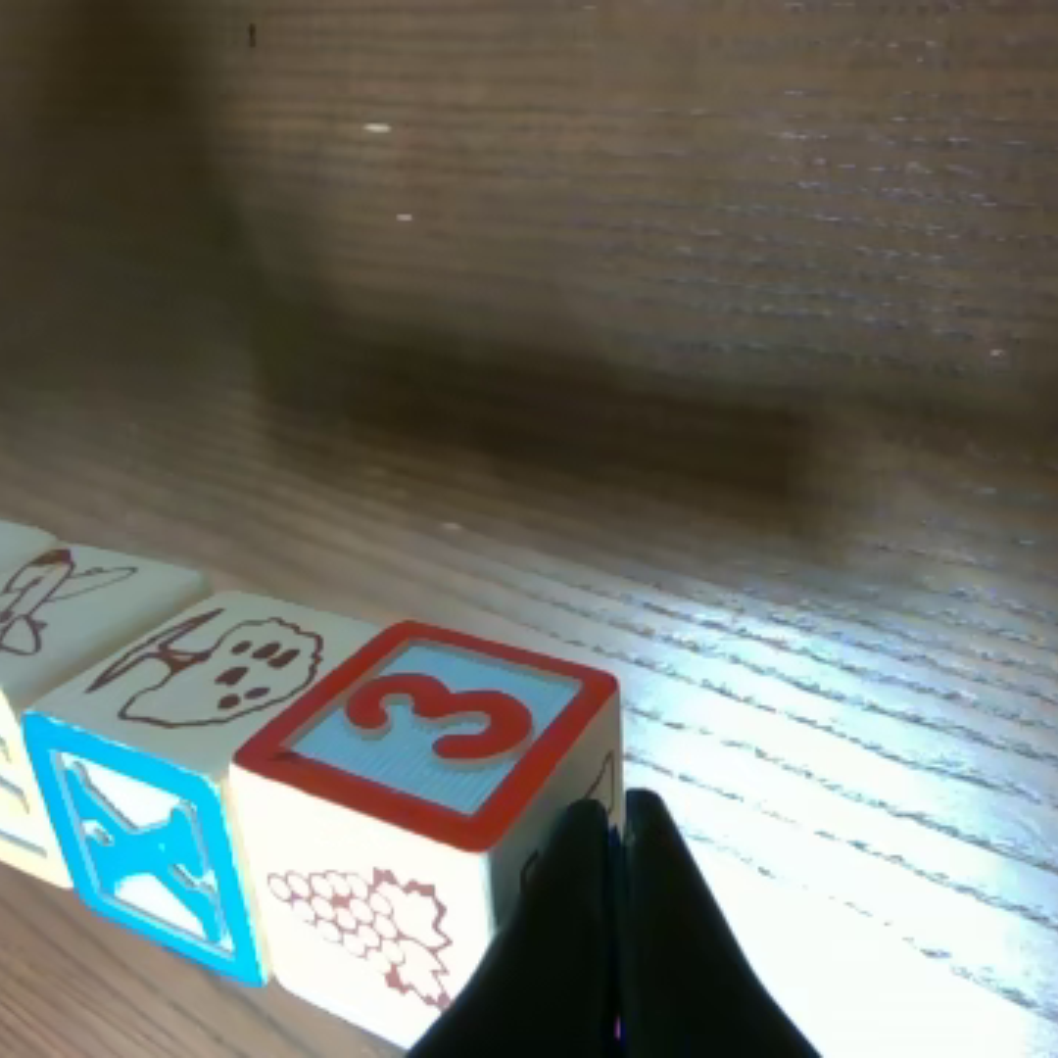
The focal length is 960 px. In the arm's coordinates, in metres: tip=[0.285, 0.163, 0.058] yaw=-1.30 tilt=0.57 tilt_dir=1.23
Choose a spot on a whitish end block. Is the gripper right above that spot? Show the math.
Whitish end block: pixel (439, 733)
Going straight down, the gripper lands at: (784, 697)
Offset right in the image: about -0.016 m
Offset up in the image: about 0.013 m, ignoring height (the point only appears below the landing spot because of the viewpoint)
Image right, in the arm's axes = (cos(yaw), sin(yaw)) = (cos(-1.30), sin(-1.30)) = (0.267, -0.964)
Image up, in the arm's axes = (-sin(yaw), cos(yaw)) = (0.964, 0.267)
Move = offset right * image right + offset up * image up = -0.016 * (0.267, -0.964) + 0.013 * (0.964, 0.267) = (0.008, 0.019) m
Goal = tip + move = (0.285, 0.163) + (0.008, 0.019) = (0.293, 0.182) m
Distance to move = sqrt(0.008^2 + 0.019^2) = 0.021 m
Lined up (within 0.02 m)? 0.021 >= 0.02, so no
